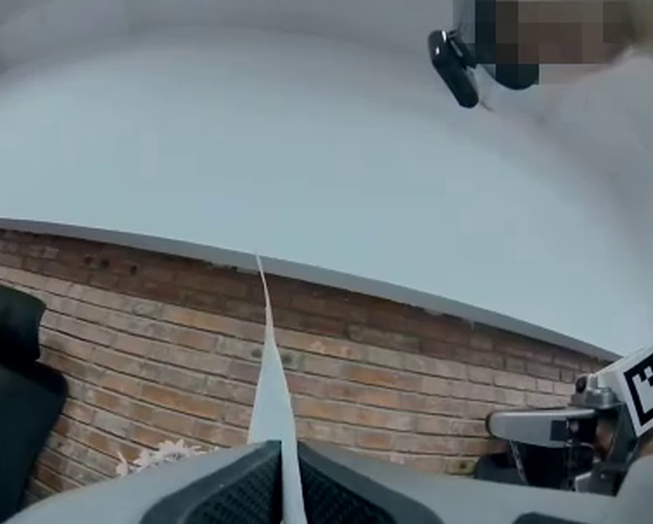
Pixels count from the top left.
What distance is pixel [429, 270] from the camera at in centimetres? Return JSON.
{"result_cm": 75.2}
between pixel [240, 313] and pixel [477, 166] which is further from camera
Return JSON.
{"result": "pixel [477, 166]"}
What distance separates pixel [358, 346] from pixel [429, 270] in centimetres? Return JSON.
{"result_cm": 30.1}
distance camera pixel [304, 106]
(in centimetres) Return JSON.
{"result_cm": 104.2}
